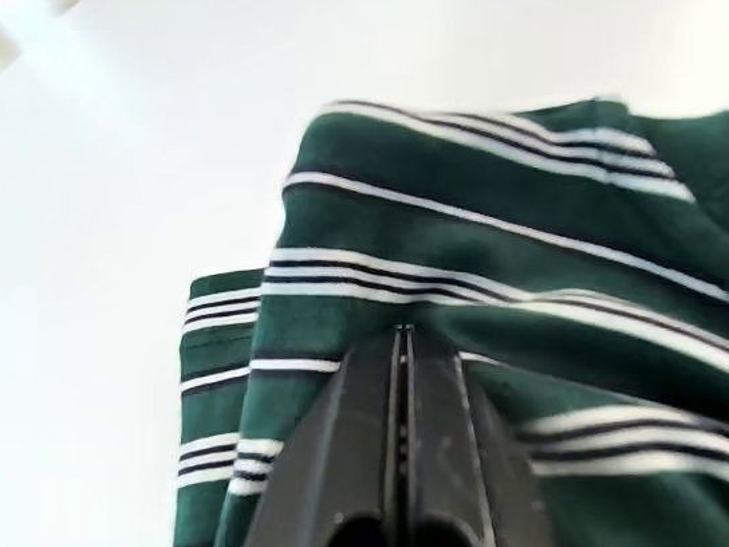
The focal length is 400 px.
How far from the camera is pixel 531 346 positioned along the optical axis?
0.083m

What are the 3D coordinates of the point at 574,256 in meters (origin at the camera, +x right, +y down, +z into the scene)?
(0.049, -0.004, 0.091)

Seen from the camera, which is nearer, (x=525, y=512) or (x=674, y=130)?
(x=525, y=512)

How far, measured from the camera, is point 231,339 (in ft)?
0.332

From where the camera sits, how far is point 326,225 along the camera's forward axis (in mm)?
95

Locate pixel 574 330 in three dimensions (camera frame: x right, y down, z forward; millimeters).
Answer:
(43, 12, 81)

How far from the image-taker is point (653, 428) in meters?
0.069

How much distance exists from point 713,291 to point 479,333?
48 mm

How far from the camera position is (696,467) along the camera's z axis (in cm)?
6.5

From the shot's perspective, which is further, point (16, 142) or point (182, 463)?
point (16, 142)

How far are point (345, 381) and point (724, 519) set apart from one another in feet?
0.222

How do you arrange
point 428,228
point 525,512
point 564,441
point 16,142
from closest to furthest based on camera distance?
point 525,512, point 564,441, point 428,228, point 16,142

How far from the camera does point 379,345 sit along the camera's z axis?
0.262 feet

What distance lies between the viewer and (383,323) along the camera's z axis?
8.8 centimetres

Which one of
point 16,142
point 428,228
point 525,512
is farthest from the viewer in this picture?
point 16,142

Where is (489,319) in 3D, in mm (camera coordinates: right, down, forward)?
(27, 10, 86)

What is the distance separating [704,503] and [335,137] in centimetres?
10.3

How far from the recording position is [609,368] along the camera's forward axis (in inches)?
3.08

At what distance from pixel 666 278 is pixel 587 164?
0.033 meters

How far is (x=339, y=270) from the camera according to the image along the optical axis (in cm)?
9.2

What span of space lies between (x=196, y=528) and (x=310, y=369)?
4.2 centimetres

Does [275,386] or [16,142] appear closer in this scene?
[275,386]
